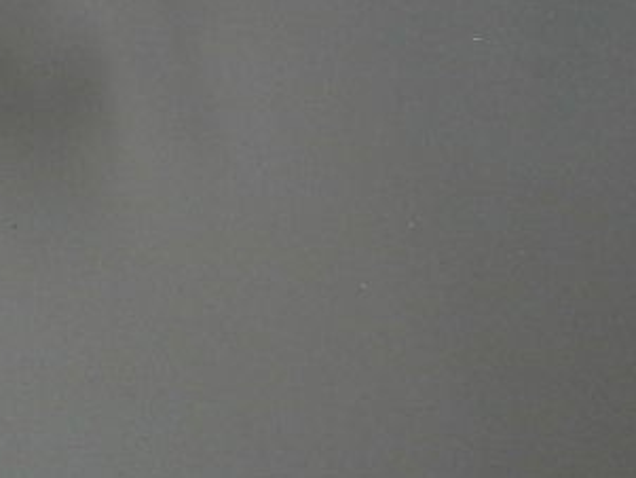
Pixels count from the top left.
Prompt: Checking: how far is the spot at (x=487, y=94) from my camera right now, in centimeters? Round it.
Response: Roughly 40 cm.

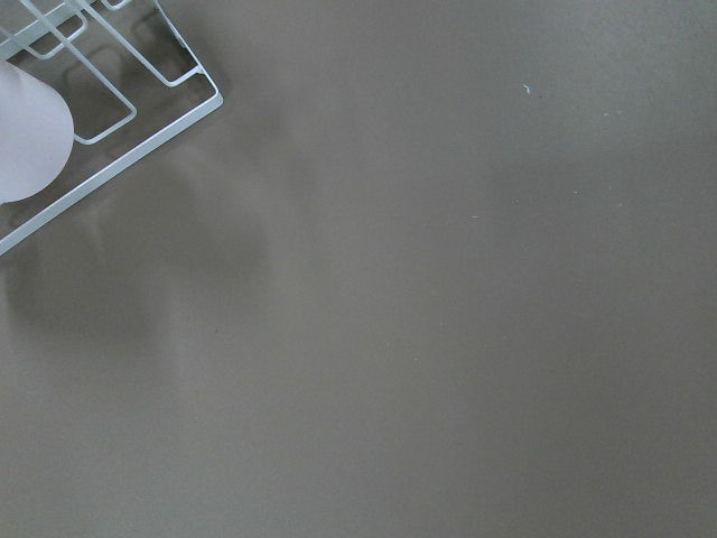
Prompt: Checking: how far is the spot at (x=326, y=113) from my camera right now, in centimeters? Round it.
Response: Roughly 39 cm.

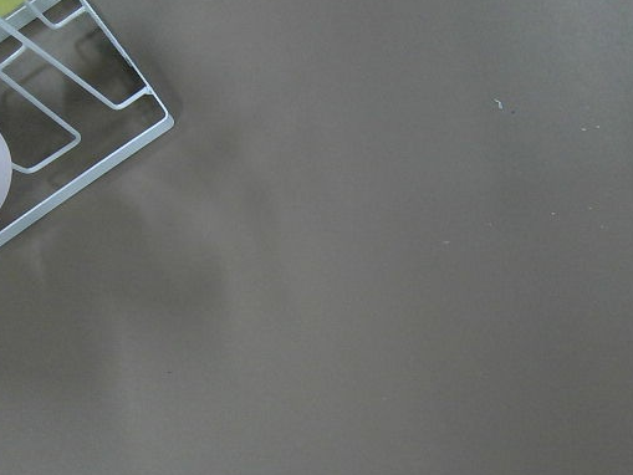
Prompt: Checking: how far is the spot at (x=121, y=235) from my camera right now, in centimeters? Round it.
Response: Roughly 40 cm.

